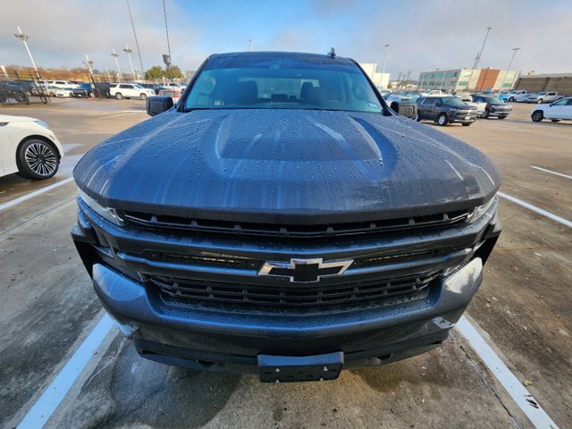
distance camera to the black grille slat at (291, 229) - 1.5m
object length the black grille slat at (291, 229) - 1.5m
